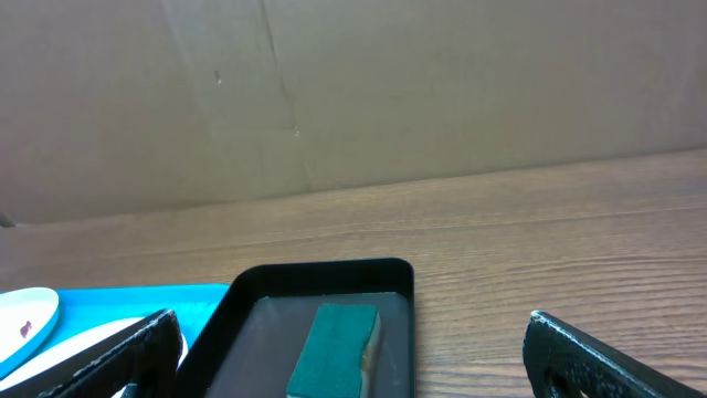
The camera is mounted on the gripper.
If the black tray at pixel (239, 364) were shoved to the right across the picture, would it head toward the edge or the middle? The middle
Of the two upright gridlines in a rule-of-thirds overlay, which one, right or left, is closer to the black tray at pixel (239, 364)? Left
